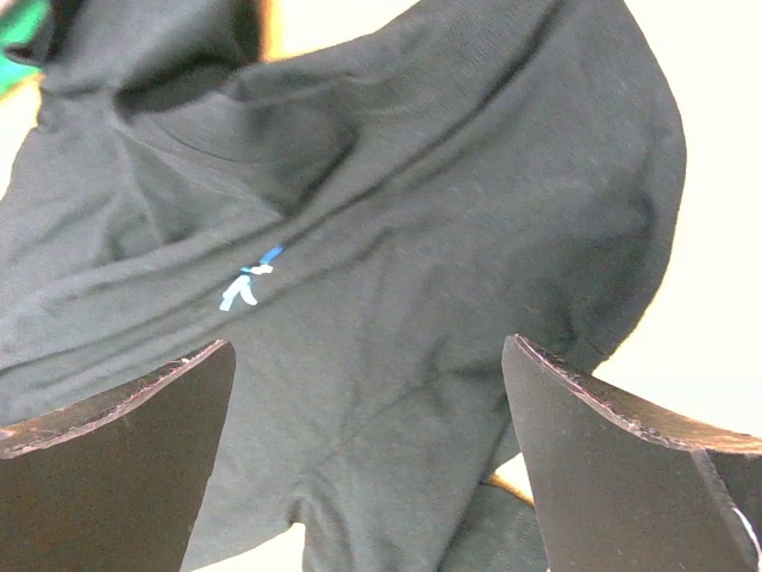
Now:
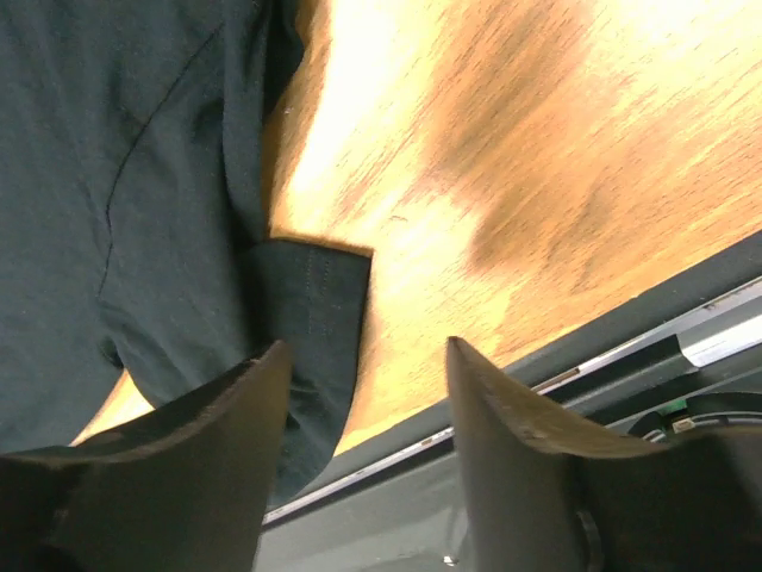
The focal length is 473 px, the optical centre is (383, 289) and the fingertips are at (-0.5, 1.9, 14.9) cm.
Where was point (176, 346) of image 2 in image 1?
[369, 536]
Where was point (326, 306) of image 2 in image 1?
[516, 555]
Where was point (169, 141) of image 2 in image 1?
[464, 397]
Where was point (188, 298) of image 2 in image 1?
[414, 508]
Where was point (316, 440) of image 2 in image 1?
out of view
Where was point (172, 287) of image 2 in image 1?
[403, 493]
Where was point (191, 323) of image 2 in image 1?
[401, 525]
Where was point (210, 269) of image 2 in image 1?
[453, 498]
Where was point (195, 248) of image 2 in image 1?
[450, 478]
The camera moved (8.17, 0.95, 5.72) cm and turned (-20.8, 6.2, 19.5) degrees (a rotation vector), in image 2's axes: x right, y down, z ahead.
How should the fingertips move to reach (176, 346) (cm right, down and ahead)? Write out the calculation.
Same point in image 1: (369, 536)
Lens distortion: small
Without the rotation = (369, 536) rotated by (20.8, -6.2, -19.5) degrees = (370, 348)
Parallax in x = 370 − 176 = 194 px
Pixels from centre = 370 − 383 = -13 px
Depth = (focal length × move right − pixels from centre × move ahead) / parallax = (473 × 8.17 − (-13) × 5.72) / 194 = (3864.41 − (-74.36)) / 194 = 3938.77 / 194 = 20.3 cm
Right of the camera = (x − centre x) × depth / focal length = (176 − 383) × 20.3 / 473 = -8.9 cm
Down from the camera = (y − centre y) × depth / focal length = (346 − 289) × 20.3 / 473 = 2.4 cm
From the fingertips = (right, down, depth) − fingertips = (-8.9, 2.4, 20.3) − (-0.5, 1.9, 14.9) = (-8.4, 0.5, 5.4) cm
Between the fingers? no
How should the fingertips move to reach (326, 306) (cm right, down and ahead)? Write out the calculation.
Same point in image 1: (516, 555)
Lens distortion: small
Without the rotation = (516, 555) rotated by (20.8, -6.2, -19.5) degrees = (495, 317)
Parallax in x = 495 − 326 = 169 px
Pixels from centre = 495 − 383 = 112 px
Depth = (focal length × move right − pixels from centre × move ahead) / parallax = (473 × 8.17 − 112 × 5.72) / 169 = (3864.41 − 640.64) / 169 = 3223.77 / 169 = 19.1 cm
Right of the camera = (x − centre x) × depth / focal length = (326 − 383) × 19.1 / 473 = -2.3 cm
Down from the camera = (y − centre y) × depth / focal length = (306 − 289) × 19.1 / 473 = 0.7 cm
From the fingertips = (right, down, depth) − fingertips = (-2.3, 0.7, 19.1) − (-0.5, 1.9, 14.9) = (-1.8, -1.2, 4.2) cm
Between the fingers? no
